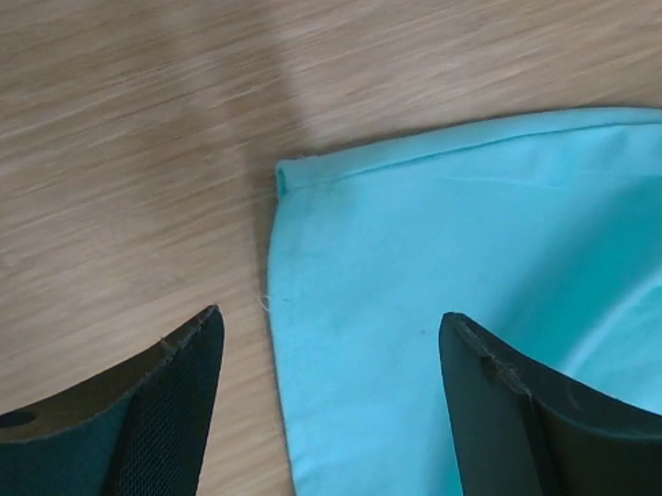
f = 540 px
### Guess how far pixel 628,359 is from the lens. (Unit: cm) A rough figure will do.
25 centimeters

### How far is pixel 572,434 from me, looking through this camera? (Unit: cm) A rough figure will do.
7 centimeters

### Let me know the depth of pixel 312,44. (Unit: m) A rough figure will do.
0.18 meters

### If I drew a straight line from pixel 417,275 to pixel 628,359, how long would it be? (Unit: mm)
113 millimeters

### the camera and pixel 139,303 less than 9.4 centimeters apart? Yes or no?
no

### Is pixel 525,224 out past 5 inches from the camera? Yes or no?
yes

